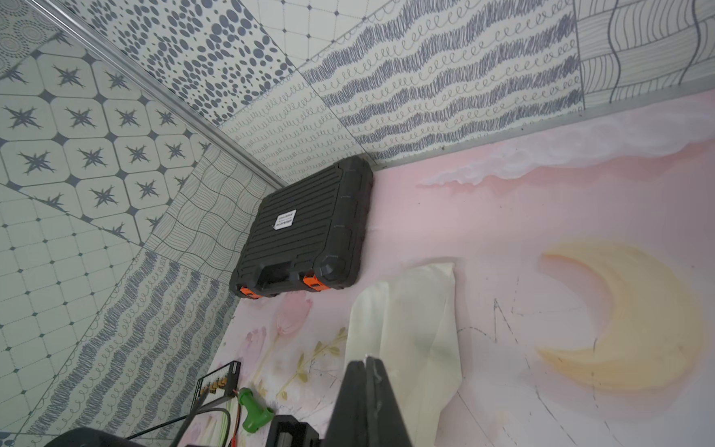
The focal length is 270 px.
How far back from the mat near (566, 219) is the black case near (309, 231) along the optical axis in cm?
22.2 centimeters
What depth would a depth sensor at the camera report for the point at (181, 33) in cm?
54.0 centimeters
If I'm looking through this camera, how far away is the point at (550, 332) in cm?
30.7 centimeters
For the point at (154, 259) and the point at (238, 186), which is farther from the camera?
the point at (238, 186)
